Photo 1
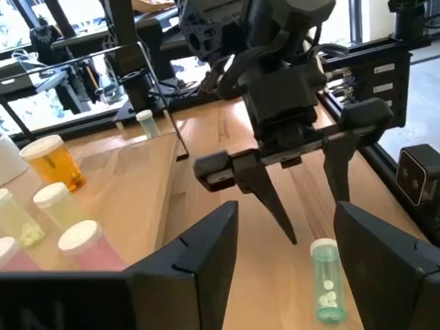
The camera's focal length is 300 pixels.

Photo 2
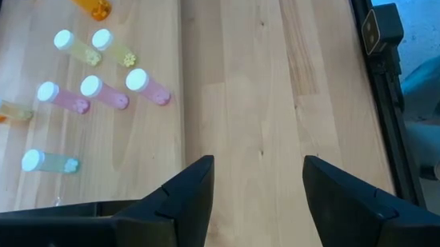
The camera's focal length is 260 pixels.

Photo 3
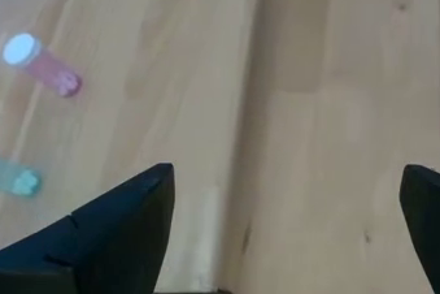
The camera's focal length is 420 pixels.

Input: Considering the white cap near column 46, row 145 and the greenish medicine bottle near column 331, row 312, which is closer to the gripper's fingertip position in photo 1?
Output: greenish medicine bottle
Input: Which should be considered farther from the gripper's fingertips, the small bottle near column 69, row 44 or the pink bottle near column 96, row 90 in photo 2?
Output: small bottle
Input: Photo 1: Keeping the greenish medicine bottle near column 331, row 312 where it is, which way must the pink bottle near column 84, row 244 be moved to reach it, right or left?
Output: right
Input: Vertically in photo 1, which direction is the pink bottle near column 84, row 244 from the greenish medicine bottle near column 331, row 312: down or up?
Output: up
